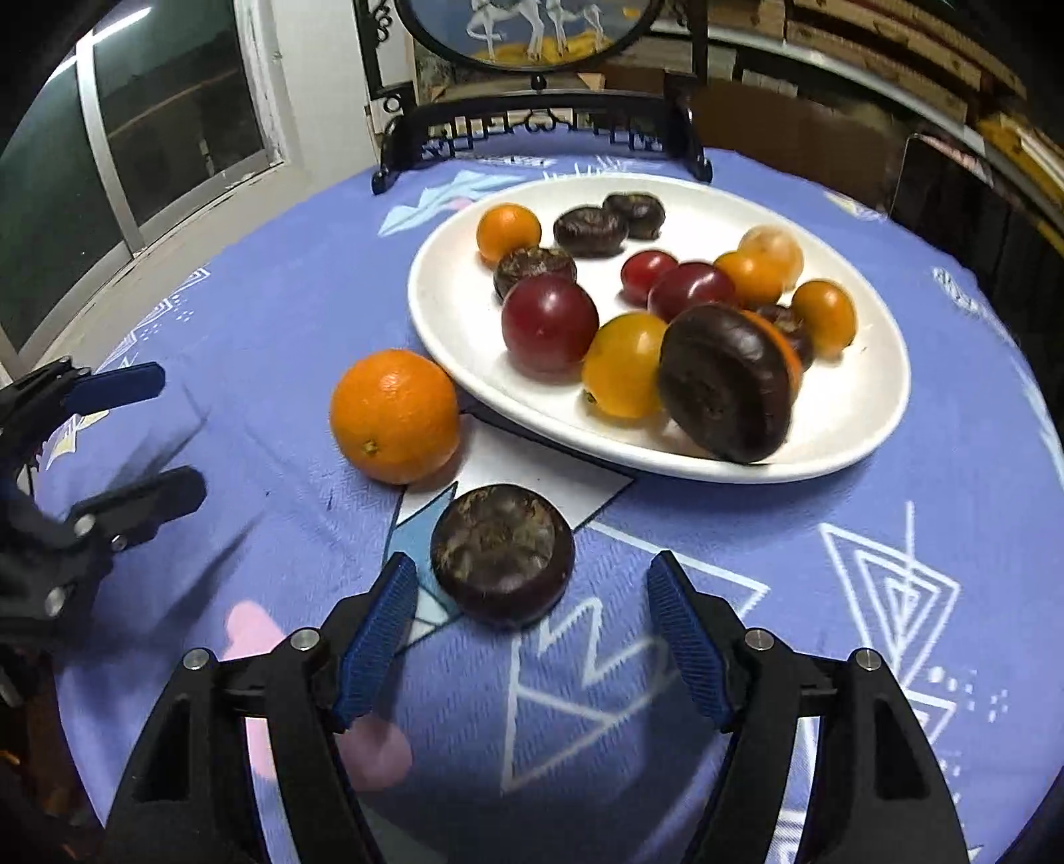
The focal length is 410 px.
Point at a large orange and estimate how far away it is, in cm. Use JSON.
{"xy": [395, 416], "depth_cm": 11.8}
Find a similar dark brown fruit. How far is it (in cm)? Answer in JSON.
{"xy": [728, 382], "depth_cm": 9.4}
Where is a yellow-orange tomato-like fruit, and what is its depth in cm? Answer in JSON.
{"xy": [625, 371], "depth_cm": 12.8}
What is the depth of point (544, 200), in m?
0.238
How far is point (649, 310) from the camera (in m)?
0.164
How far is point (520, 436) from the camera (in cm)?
15.8
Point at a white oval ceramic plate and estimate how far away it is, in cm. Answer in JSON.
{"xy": [858, 425], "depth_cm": 12.3}
